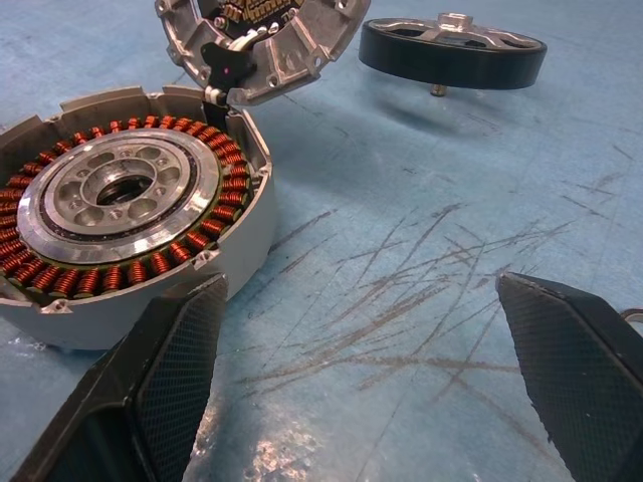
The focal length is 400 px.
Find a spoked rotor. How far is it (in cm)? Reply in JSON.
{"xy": [452, 51], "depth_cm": 15.4}
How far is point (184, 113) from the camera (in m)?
0.15
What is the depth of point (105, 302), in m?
0.09
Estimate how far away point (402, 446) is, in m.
0.10
